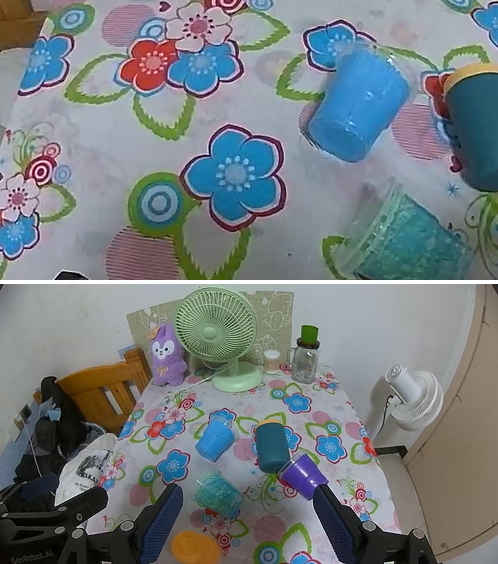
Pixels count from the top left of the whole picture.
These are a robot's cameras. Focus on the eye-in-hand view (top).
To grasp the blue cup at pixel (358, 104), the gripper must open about 6.1 cm.
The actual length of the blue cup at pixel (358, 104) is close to 9.3 cm.
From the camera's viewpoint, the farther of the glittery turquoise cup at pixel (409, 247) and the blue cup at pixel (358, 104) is the blue cup.
